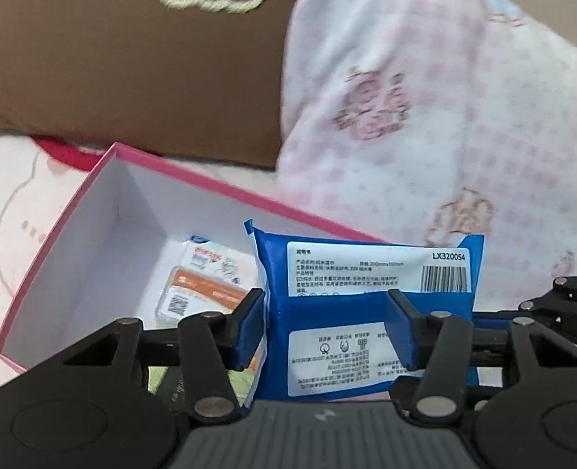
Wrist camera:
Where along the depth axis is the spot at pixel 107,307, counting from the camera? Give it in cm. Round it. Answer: 33 centimetres.
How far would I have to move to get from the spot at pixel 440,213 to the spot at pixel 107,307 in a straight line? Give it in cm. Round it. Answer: 35 centimetres.
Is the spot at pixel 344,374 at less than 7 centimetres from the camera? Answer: No.
